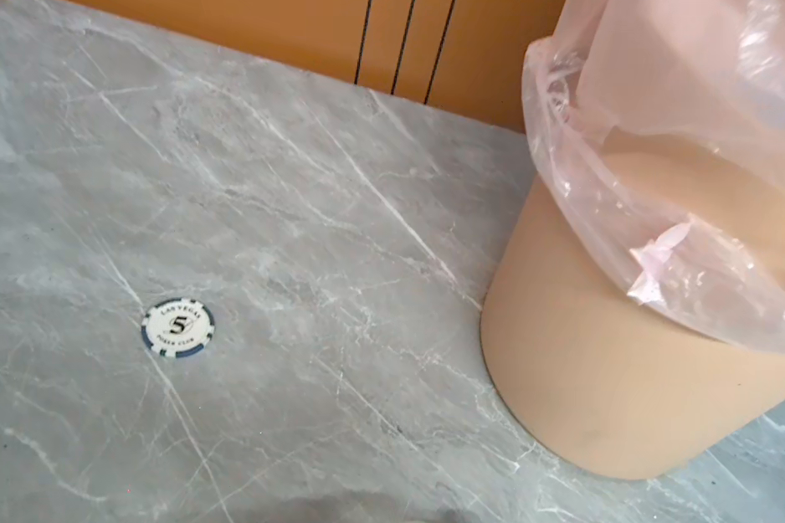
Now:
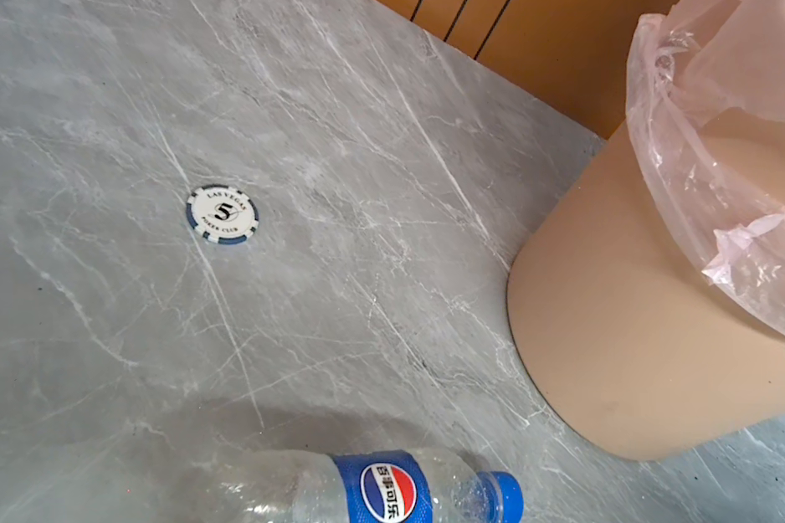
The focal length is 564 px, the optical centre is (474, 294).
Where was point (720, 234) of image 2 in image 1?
[637, 252]
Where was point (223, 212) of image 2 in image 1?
[178, 325]
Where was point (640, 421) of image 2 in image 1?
[628, 443]
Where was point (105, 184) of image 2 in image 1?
[61, 327]
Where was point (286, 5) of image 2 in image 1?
[225, 103]
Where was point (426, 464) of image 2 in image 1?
out of view
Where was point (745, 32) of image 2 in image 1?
[611, 47]
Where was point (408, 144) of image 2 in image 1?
[362, 208]
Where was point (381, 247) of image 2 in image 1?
[343, 320]
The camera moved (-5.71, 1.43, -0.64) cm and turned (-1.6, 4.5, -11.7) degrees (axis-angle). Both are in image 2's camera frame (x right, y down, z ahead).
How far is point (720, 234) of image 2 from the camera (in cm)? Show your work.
Match in image 1: (637, 252)
Lens distortion: small
With the camera's turn undone = (637, 252) rotated by (1.6, -4.5, 11.7) degrees = (597, 266)
Parallax in x = 597 - 720 = -123 px
Pixels from centre = 597 - 474 = 123 px
Depth = (focal length * move right - pixels from centre * move ahead) / parallax = (564 * (-5.71) - 123 * (-0.64)) / (-123) = (-3220.44 - (-78.72)) / (-123) = -3141.72 / (-123) = 25.5 cm
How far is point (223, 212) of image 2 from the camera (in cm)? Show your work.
Match in image 1: (178, 325)
Lens distortion: small
With the camera's turn undone = (178, 325) rotated by (1.6, -4.5, 11.7) degrees = (121, 242)
Parallax in x = 121 - 223 = -102 px
Pixels from centre = 121 - 474 = -353 px
Depth = (focal length * move right - pixels from centre * move ahead) / parallax = (564 * (-5.71) - (-353) * (-0.64)) / (-102) = (-3220.44 - 225.92) / (-102) = -3446.36 / (-102) = 33.8 cm
